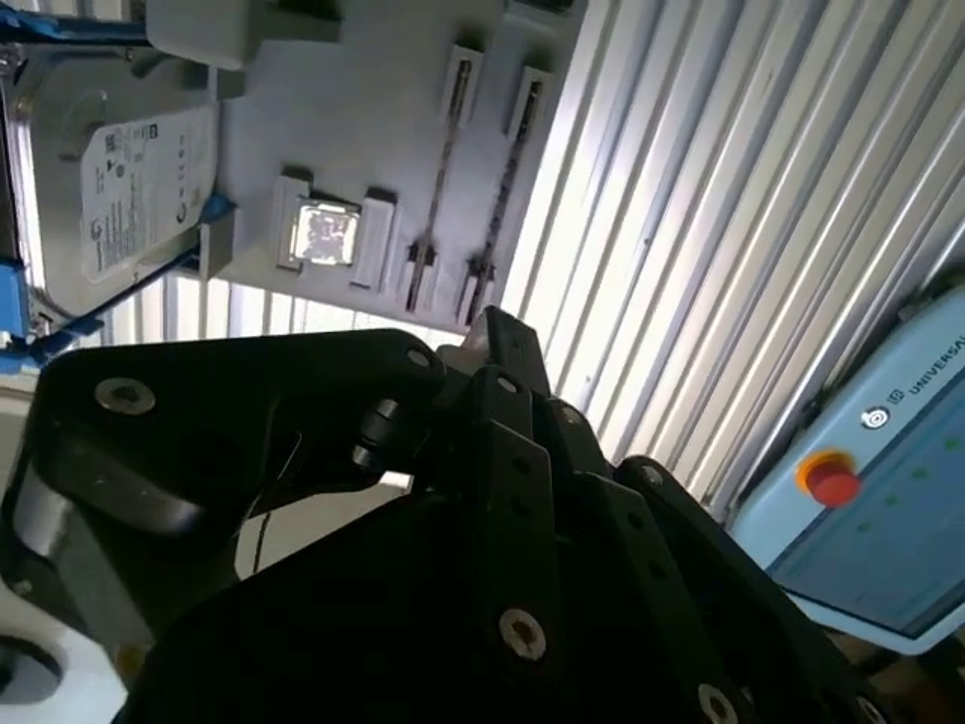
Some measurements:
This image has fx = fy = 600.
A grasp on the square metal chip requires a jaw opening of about 3.3 cm.
